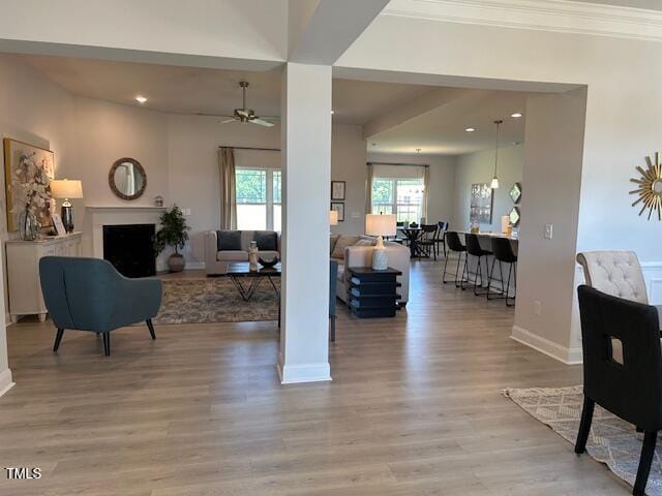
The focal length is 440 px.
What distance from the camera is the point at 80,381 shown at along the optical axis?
3.28 m

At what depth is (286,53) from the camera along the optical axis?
9.98ft

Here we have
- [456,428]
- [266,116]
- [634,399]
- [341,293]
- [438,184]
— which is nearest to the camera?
[634,399]

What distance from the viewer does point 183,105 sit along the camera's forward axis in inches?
300

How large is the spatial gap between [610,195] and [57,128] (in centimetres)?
681

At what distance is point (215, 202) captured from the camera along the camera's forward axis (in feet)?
28.8

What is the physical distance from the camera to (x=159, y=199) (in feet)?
27.3

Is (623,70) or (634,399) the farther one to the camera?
(623,70)

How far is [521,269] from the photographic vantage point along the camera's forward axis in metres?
4.38

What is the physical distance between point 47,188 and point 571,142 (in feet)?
19.7

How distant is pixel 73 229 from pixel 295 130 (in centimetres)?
499

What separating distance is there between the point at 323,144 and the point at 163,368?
2.21 meters

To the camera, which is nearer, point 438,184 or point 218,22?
point 218,22

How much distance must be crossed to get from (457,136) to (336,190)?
2754mm

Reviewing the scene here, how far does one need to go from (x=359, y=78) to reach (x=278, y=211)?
19.5ft

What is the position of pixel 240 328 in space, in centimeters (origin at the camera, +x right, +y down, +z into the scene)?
(-97, 86, 472)

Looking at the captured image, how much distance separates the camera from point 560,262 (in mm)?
3889

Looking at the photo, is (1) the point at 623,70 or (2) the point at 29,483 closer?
(2) the point at 29,483

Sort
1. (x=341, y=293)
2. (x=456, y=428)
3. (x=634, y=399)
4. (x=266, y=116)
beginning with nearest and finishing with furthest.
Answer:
1. (x=634, y=399)
2. (x=456, y=428)
3. (x=341, y=293)
4. (x=266, y=116)

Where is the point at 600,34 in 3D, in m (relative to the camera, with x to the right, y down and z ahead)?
(2.24, -1.77, 3.64)

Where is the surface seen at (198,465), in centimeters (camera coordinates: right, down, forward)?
(-69, 113, 228)

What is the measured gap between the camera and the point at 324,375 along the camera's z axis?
339 centimetres

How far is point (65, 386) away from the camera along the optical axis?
3.18 m
